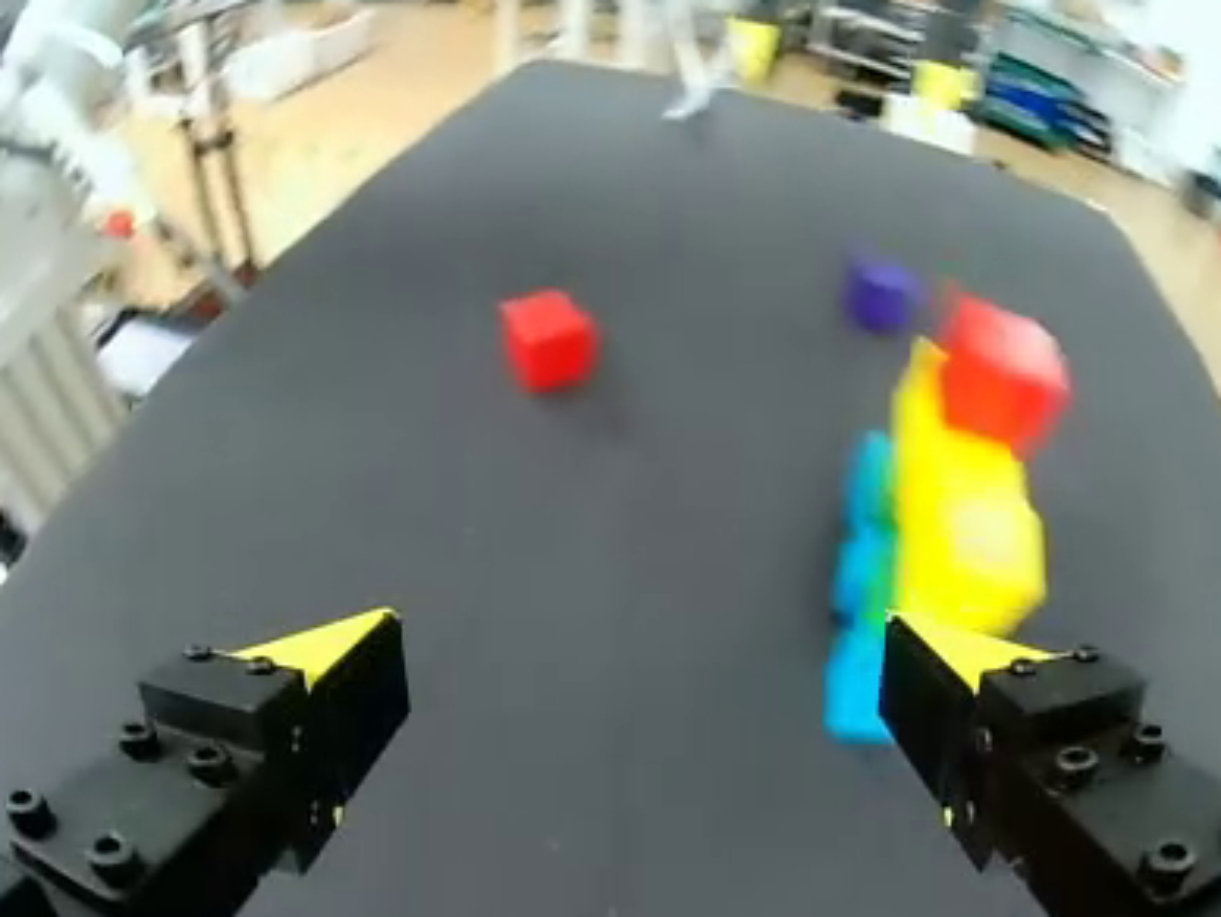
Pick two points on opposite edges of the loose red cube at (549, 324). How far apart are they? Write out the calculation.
True size ≈ 4.6 cm
Opposite edges: (546, 289), (557, 389)
Size in the image = √((557 − 546)² + (389 − 289)²) = 101 px
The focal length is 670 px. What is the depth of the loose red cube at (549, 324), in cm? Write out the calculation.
Distance = focal length × true size ÷ size in the image = 670 × 4.6 ÷ 101 = 30.5 cm
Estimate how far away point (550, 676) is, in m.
0.206
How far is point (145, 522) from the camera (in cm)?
21.0
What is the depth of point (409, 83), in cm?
261.0
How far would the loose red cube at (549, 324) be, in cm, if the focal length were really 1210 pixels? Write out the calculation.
Distance = focal length × true size ÷ size in the image = 1210 × 4.6 ÷ 101 = 55.1 cm
